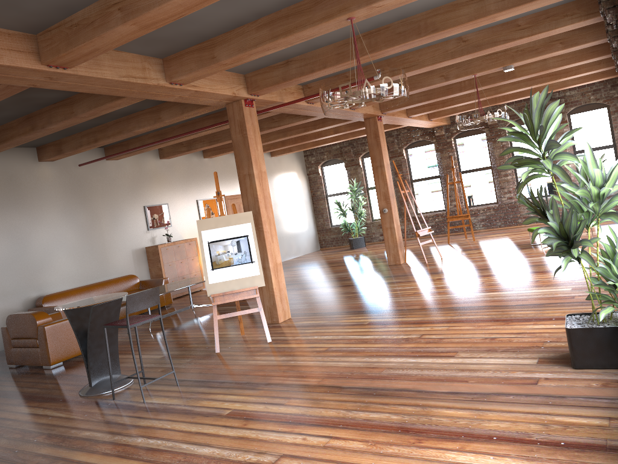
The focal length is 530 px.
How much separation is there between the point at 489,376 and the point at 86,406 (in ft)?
12.0

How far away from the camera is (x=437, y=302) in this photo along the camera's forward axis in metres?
6.92

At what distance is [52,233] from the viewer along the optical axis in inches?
387

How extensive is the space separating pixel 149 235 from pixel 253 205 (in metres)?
5.25

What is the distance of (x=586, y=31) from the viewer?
24.9ft

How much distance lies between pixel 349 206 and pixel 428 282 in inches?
346

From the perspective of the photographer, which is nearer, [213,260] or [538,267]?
[213,260]

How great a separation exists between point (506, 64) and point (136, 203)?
784 centimetres

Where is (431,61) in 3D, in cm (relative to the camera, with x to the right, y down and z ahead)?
(167, -200, 732)

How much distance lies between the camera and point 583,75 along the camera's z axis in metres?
10.4

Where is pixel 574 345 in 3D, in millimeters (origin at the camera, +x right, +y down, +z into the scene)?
(1945, 1015, 3920)

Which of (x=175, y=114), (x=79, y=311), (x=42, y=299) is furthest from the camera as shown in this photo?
(x=42, y=299)

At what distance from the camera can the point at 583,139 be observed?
13.5 metres

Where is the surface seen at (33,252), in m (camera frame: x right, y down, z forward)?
(-4.89, 0.80, 9.49)

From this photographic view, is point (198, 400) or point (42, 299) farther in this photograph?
point (42, 299)

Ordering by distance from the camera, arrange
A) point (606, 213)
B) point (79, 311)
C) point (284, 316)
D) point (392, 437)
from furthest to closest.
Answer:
point (284, 316) > point (79, 311) > point (606, 213) > point (392, 437)

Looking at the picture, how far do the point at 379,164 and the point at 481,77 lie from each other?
2.58 m

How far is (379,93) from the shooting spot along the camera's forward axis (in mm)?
4471

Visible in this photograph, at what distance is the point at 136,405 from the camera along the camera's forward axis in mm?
4828

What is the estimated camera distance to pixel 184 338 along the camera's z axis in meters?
7.33

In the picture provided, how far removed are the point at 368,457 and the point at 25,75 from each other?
4.25 m

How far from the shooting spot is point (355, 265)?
12.1 metres

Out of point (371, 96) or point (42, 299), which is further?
point (42, 299)
